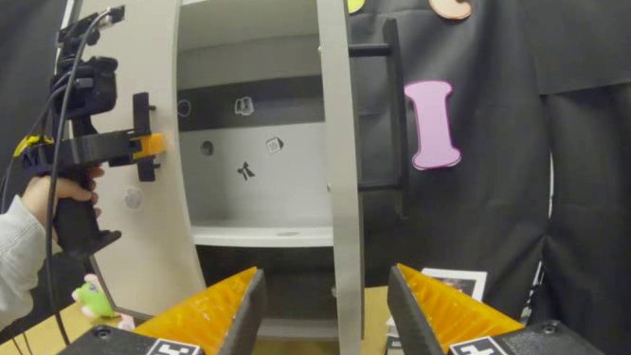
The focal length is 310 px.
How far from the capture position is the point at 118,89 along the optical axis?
0.402 m

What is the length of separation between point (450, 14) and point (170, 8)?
889 millimetres

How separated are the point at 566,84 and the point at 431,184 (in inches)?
23.73

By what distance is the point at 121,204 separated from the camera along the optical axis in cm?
44.1

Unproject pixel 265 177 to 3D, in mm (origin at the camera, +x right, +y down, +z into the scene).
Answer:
(-123, 1, 744)

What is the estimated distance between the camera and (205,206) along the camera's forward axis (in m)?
0.766

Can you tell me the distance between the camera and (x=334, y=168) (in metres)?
0.165

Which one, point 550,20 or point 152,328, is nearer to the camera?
point 152,328

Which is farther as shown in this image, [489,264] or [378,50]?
[489,264]

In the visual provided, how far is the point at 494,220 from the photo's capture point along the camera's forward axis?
0.925 meters

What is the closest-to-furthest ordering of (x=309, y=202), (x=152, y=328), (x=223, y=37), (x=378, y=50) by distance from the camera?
(x=152, y=328) → (x=378, y=50) → (x=223, y=37) → (x=309, y=202)

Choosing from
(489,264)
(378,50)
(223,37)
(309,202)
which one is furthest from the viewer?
(489,264)

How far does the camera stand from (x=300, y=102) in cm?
70.0

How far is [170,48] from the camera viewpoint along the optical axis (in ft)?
1.278

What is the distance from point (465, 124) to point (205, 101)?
77.8 cm

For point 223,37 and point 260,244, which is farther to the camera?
point 223,37

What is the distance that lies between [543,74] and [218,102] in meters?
1.049

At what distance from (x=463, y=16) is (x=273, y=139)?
0.810 m

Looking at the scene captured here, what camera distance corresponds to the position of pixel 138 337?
0.236 ft

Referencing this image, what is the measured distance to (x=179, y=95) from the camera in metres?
0.709

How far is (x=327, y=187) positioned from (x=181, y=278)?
1.355 ft

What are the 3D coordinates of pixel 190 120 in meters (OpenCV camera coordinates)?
(-0.321, -0.161, 0.723)

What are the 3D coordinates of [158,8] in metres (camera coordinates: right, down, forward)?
(-0.263, -0.310, 0.378)
